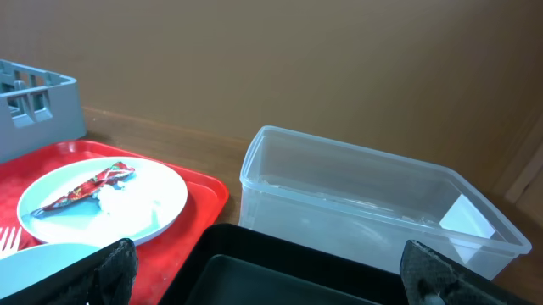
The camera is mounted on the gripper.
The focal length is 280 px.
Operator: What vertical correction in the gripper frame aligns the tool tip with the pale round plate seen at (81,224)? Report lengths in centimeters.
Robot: For the arm to point straight at the pale round plate seen at (81,224), its up/down shift in gripper coordinates is 13.5cm down.
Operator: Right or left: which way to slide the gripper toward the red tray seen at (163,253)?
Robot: The lateral correction needed for the red tray is to the left.
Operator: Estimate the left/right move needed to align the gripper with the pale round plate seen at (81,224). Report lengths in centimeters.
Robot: I need to move sideways to line up with the pale round plate seen at (81,224), and the move is 21.6cm left.
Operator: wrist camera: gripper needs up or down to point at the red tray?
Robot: For the fingers to point right at the red tray, the wrist-cam view says move down.
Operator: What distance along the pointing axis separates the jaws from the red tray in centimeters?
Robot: The forward offset of the red tray from the gripper's fingertips along the approach axis is 15.9cm.
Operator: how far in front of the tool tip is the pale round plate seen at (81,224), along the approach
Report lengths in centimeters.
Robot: Measured along the approach axis, the fingertips are short of the pale round plate seen at (81,224) by 17.7cm.
